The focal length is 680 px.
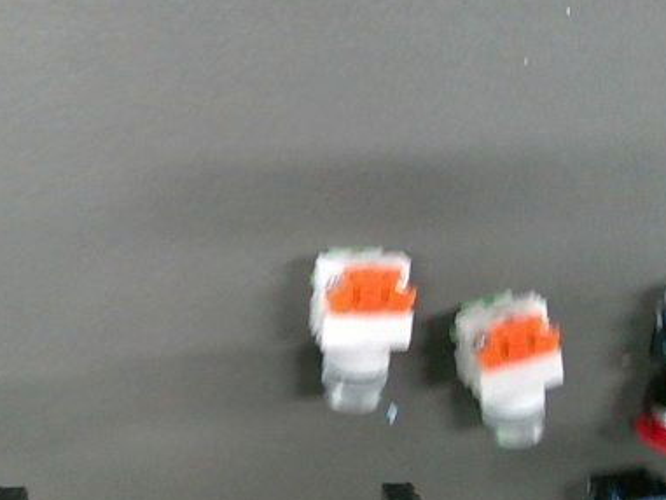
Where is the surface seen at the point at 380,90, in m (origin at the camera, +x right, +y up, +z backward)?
(0.018, 0.063, -0.276)

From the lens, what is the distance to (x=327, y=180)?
28.1 cm

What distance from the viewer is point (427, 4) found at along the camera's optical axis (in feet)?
0.891

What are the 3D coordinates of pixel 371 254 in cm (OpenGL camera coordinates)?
(1.5, -0.2, -28.7)

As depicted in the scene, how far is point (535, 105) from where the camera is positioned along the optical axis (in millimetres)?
292

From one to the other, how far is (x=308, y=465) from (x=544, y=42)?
0.209 meters

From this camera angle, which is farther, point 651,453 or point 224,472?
point 651,453

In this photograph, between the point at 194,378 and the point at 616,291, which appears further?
the point at 616,291

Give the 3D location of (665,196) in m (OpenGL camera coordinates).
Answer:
(0.144, 0.023, -0.316)

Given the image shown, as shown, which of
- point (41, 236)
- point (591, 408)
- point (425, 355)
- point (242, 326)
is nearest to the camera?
point (41, 236)

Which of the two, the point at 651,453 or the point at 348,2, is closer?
the point at 348,2

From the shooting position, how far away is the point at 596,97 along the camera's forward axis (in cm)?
29.7

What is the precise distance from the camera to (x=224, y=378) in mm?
294

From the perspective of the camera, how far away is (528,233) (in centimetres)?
30.7

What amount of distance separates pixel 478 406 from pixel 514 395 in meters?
0.034

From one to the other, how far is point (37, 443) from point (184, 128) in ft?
0.501

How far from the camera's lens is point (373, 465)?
0.322m

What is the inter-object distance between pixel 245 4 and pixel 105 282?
0.123 metres

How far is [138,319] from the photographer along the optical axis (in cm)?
27.9

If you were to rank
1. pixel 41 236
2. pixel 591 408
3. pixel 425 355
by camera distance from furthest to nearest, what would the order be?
1. pixel 591 408
2. pixel 425 355
3. pixel 41 236

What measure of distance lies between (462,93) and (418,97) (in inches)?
0.71

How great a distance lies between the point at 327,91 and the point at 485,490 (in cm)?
20.8

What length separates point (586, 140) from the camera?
0.987 feet
